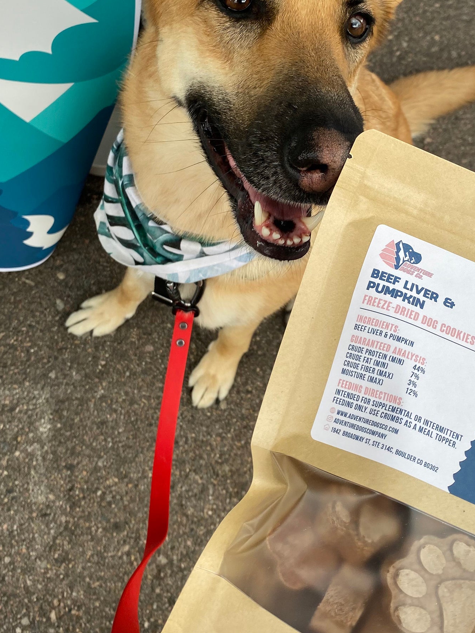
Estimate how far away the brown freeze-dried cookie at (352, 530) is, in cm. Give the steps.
Opposite edges: (314, 528), (401, 528)
Real size ~ 3.2 cm
Size in pixels = 401 - 314 = 87 px
Focal length ~ 790 px
Depth = focal length * real size / size in pixels = 790 * 3.2 / 87 = 29.1 cm
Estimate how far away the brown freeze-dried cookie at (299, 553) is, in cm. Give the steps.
Opposite edges: (275, 530), (329, 581)
Real size ~ 2.8 cm
Size in pixels = sqrt((329 - 275)**2 + (581 - 530)**2) = 74 px
Depth = focal length * real size / size in pixels = 790 * 2.8 / 74 = 29.9 cm
